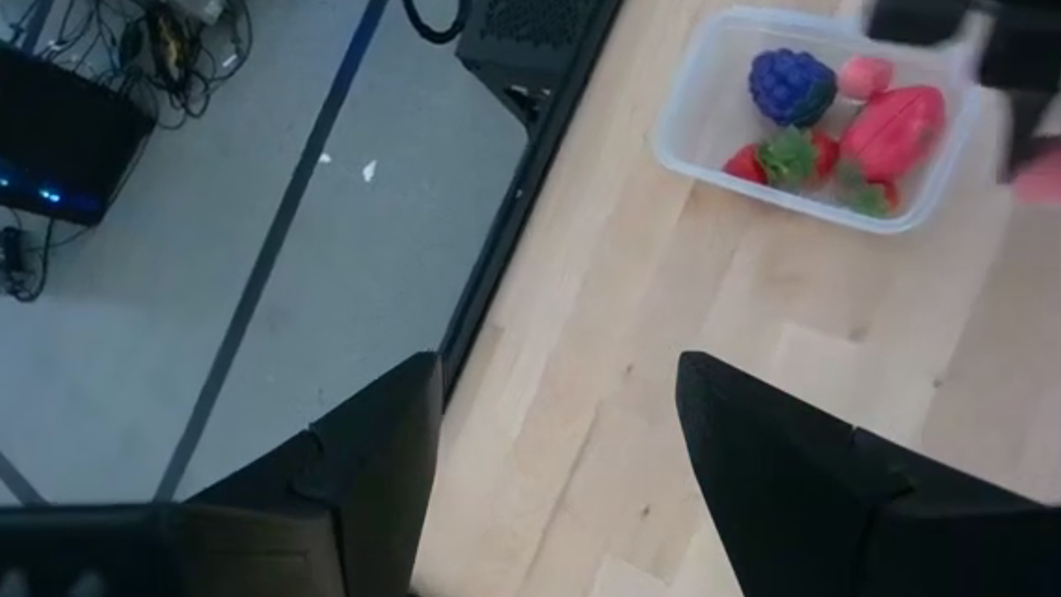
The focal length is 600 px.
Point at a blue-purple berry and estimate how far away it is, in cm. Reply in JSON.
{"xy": [790, 84], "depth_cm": 38.4}
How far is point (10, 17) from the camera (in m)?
2.211
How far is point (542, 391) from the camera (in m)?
0.465
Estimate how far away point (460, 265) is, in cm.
150.5
